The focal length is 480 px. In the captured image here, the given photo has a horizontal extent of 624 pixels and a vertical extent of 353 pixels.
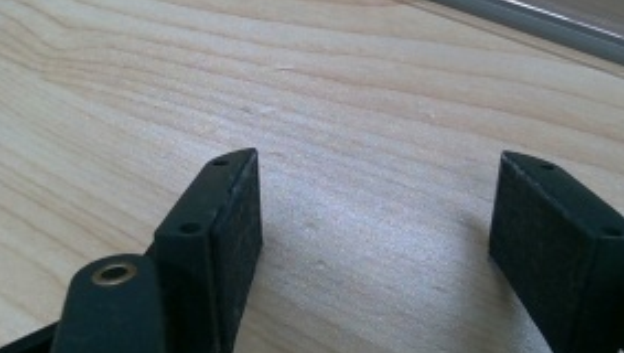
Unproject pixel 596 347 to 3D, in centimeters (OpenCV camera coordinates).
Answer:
(4.0, 2.4, 6.5)

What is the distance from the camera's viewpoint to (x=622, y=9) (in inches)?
5.45

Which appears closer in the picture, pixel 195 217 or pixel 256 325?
pixel 195 217

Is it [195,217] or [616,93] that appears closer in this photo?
[195,217]

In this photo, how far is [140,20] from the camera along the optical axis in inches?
5.69

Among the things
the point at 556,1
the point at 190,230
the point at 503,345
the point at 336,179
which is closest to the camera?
the point at 190,230

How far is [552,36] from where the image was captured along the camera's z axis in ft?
0.442

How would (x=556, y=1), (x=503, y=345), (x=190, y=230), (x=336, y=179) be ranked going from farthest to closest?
(x=556, y=1)
(x=336, y=179)
(x=503, y=345)
(x=190, y=230)

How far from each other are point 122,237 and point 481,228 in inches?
3.22

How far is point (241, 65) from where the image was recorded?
0.135 m

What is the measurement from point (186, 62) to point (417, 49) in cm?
6.5

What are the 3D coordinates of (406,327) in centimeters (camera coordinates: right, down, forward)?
(2.0, 3.1, 9.8)

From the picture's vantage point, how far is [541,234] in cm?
7.4

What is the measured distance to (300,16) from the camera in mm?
143

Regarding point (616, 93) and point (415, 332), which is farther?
point (616, 93)

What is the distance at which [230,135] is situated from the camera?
12.3 centimetres

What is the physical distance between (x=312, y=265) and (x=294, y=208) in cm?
1.5

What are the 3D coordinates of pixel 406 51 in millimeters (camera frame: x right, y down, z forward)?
(27, -35, 135)

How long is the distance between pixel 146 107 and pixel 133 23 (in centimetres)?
3.2

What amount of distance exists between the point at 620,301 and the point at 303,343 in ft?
0.192

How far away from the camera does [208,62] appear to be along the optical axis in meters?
0.135

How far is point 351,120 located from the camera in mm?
124

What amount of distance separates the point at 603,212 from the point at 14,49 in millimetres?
153
